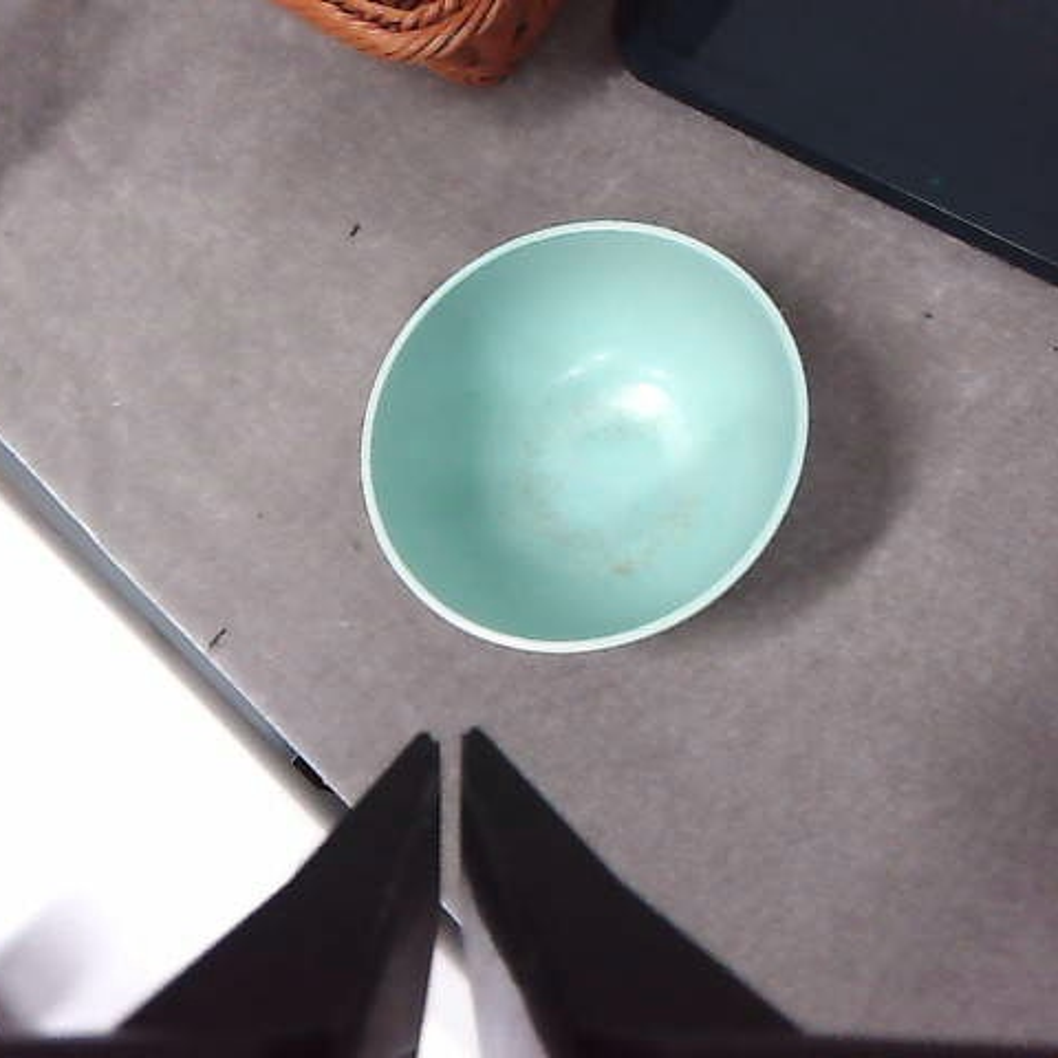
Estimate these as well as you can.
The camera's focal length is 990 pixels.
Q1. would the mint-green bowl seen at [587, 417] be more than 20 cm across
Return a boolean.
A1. False

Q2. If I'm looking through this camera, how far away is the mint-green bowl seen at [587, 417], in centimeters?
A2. 31.6 cm

